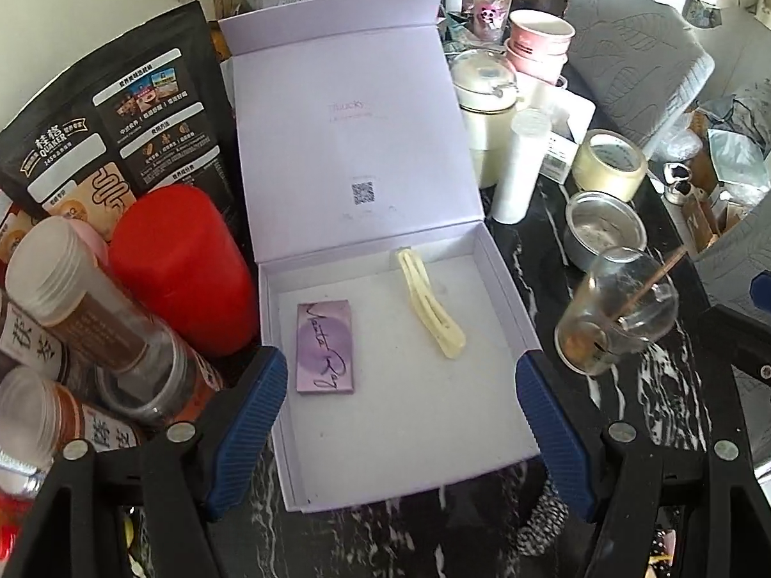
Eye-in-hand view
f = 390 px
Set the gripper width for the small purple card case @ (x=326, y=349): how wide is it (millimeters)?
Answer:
That'd be about 53 mm.
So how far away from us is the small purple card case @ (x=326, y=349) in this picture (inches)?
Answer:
Looks like 13.6 in.
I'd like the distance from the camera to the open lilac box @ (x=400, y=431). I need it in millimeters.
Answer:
Depth: 317 mm.
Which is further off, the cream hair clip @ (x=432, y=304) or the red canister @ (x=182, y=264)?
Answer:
The cream hair clip, it's more distant.
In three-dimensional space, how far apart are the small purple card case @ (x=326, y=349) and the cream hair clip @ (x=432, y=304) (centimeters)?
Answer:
I get 10.7 cm.
